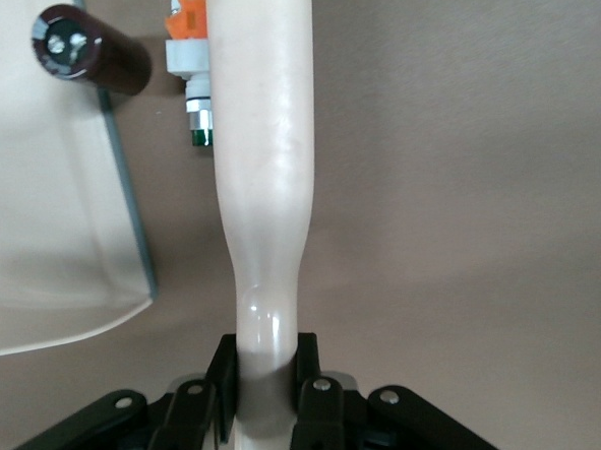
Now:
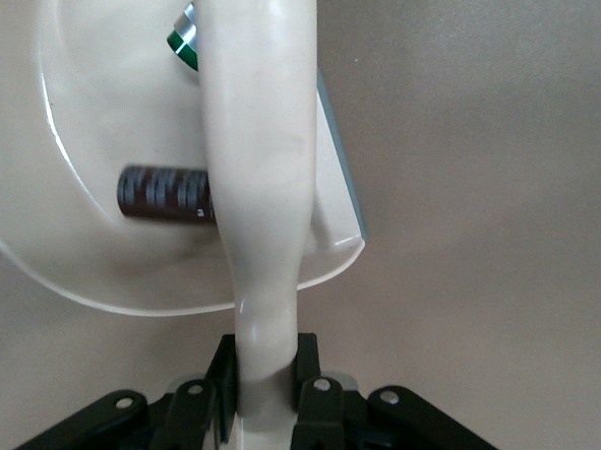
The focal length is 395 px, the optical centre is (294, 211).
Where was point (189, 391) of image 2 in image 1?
on the gripper
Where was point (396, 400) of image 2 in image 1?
on the gripper
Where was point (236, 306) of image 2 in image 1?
moved
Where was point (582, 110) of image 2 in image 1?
[363, 184]
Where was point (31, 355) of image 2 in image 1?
out of view
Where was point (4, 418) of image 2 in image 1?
out of view
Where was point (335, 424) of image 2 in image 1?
on the gripper
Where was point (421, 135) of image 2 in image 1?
[213, 192]
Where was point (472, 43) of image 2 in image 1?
hidden
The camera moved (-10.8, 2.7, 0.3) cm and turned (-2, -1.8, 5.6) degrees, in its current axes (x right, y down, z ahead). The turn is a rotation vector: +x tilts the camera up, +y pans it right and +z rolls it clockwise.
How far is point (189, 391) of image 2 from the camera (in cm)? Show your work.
Same point in image 1: it moves with the camera, so can't triangulate
Estimated depth: about 11.5 cm
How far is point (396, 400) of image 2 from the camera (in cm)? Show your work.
Same point in image 1: it moves with the camera, so can't triangulate
Estimated depth: about 10.5 cm
